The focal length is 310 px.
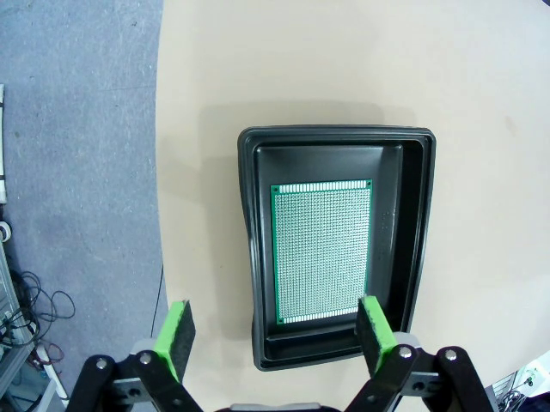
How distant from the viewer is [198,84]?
0.20 m

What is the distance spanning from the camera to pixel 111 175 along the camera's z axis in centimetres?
102.2

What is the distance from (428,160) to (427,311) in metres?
0.17

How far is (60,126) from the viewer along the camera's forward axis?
0.93 metres

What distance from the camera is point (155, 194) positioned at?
1.07 m

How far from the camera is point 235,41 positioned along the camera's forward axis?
0.629 feet

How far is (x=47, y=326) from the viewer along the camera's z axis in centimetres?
112.6

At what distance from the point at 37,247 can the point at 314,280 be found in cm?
130.7

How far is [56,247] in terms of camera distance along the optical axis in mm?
1049

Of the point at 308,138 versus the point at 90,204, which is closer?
the point at 308,138

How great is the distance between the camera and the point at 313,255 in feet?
0.79

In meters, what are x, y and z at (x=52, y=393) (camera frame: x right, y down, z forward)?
(-1.177, 0.969, 1.114)

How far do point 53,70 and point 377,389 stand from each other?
130.7 cm

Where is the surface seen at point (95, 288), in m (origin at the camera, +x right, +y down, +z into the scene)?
(-0.756, 0.330, 1.124)

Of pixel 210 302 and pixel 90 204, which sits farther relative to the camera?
pixel 90 204

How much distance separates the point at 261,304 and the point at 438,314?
0.674ft

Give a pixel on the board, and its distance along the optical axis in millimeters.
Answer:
(322, 251), 241 millimeters

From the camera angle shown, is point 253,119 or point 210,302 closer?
point 253,119
